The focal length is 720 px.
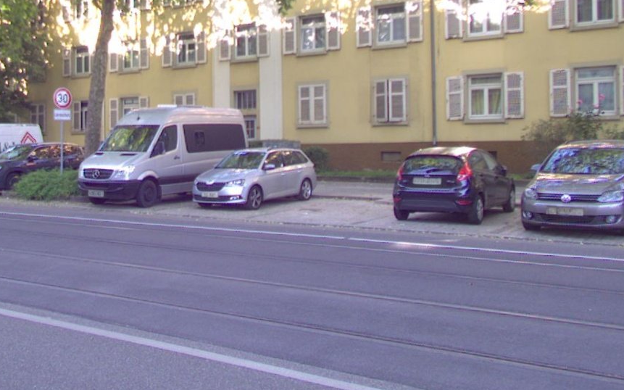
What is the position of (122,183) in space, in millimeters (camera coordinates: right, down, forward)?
(-4673, -232, 17405)

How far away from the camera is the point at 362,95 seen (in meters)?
29.6

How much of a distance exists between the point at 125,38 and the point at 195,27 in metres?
4.38

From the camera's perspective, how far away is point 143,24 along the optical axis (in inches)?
1363

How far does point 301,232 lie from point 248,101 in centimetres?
2143

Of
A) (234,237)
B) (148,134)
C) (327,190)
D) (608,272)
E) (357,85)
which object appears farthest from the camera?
(357,85)

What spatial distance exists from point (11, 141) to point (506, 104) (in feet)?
58.3

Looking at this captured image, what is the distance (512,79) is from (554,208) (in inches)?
578

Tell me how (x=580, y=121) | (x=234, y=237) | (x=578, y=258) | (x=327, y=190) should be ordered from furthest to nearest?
1. (x=580, y=121)
2. (x=327, y=190)
3. (x=234, y=237)
4. (x=578, y=258)

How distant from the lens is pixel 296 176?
63.1ft

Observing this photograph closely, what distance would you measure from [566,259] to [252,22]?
23.9 m

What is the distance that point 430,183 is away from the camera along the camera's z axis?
14848 mm

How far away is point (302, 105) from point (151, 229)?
18.9 m

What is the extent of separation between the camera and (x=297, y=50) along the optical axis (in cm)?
3077

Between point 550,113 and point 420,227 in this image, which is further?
point 550,113

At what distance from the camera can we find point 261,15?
31331mm

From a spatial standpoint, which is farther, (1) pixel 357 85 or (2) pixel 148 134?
(1) pixel 357 85

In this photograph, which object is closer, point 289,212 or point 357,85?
point 289,212

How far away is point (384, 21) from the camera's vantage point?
96.0 ft

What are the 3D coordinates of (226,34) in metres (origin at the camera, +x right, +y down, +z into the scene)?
(-3.82, -7.03, 32.14)

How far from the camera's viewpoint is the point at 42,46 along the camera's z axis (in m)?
35.9

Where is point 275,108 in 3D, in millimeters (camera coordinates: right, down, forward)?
(-1636, -3636, 31333)

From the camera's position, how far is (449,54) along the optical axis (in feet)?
91.7
